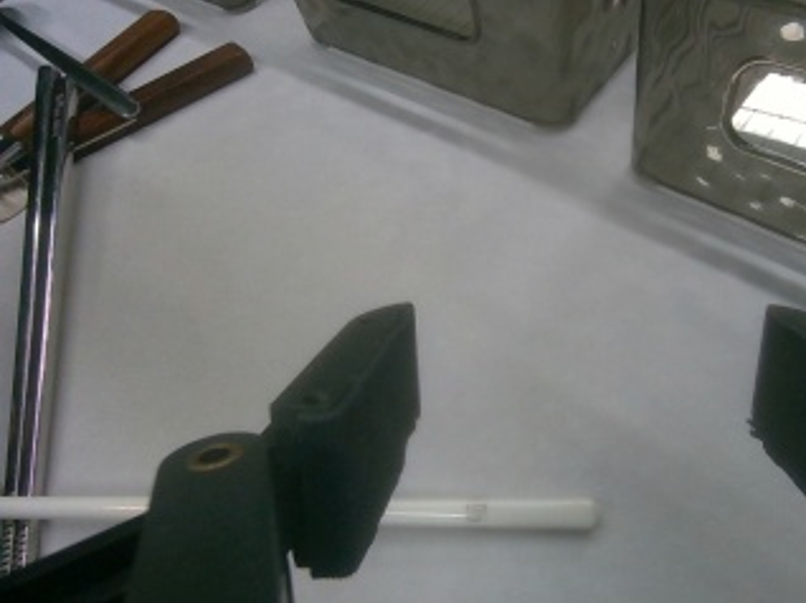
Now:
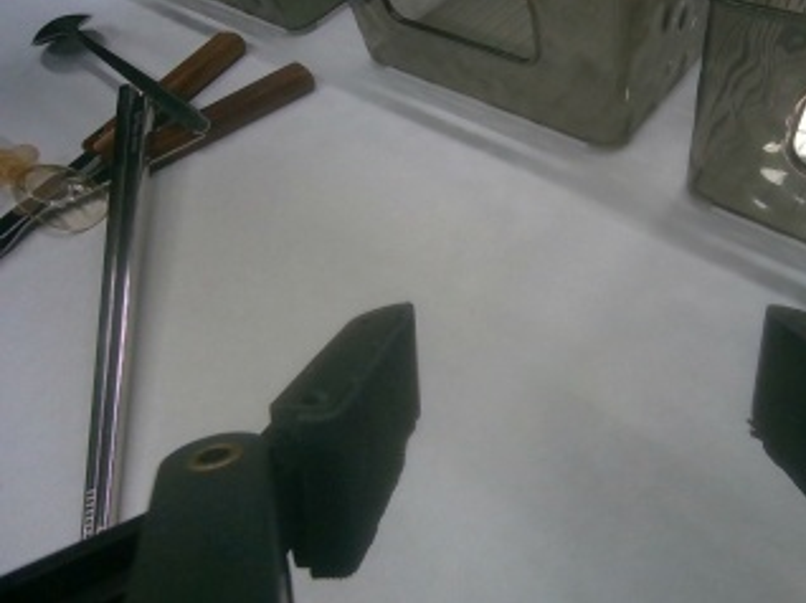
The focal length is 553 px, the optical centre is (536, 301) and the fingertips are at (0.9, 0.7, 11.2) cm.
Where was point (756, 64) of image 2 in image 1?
[691, 39]
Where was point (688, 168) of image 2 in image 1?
[632, 147]
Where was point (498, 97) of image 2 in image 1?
[441, 77]
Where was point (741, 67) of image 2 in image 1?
[677, 42]
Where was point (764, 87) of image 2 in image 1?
[700, 62]
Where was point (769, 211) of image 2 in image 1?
[711, 189]
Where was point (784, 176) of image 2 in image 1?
[724, 153]
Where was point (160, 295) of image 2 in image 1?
[87, 288]
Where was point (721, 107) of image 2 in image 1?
[661, 84]
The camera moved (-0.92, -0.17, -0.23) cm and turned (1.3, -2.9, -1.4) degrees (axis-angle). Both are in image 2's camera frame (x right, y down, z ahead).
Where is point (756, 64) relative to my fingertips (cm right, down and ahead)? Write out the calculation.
Same point in image 1: (691, 39)
Lens distortion: small
Without the rotation = (691, 39) rotated by (-1.3, 2.9, 1.4) degrees = (726, 54)
Parallax in x = 726 - 756 = -30 px
Pixels from centre = 726 - 536 = 190 px
Depth = (focal length * move right - pixels from centre * move ahead) / parallax = (553 * (-0.92) - 190 * (-0.23)) / (-30) = (-508.76 - (-43.7)) / (-30) = -465.06 / (-30) = 15.5 cm
Right of the camera = (x - centre x) * depth / focal length = (756 - 536) * 15.5 / 553 = 6.2 cm
Down from the camera = (y - centre y) * depth / focal length = (64 - 301) * 15.5 / 553 = -6.6 cm
Offset = (right, down, depth) - fingertips = (6.2, -6.6, 15.5) - (0.9, 0.7, 11.2) = (5.3, -7.3, 4.3) cm
Between the fingers? no
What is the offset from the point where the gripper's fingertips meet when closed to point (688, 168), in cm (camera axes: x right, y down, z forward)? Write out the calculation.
Same point in image 1: (632, 147)
Lens distortion: small
Without the rotation = (632, 147) rotated by (-1.3, 2.9, 1.4) degrees = (664, 162)
Parallax in x = 664 - 688 = -24 px
Pixels from centre = 664 - 536 = 128 px
Depth = (focal length * move right - pixels from centre * move ahead) / parallax = (553 * (-0.92) - 128 * (-0.23)) / (-24) = (-508.76 - (-29.44)) / (-24) = -479.32 / (-24) = 20.0 cm
Right of the camera = (x - centre x) * depth / focal length = (688 - 536) * 20.0 / 553 = 5.5 cm
Down from the camera = (y - centre y) * depth / focal length = (168 - 301) * 20.0 / 553 = -4.8 cm
Offset = (right, down, depth) - fingertips = (5.5, -4.8, 20.0) - (0.9, 0.7, 11.2) = (4.6, -5.5, 8.8) cm
Between the fingers? no
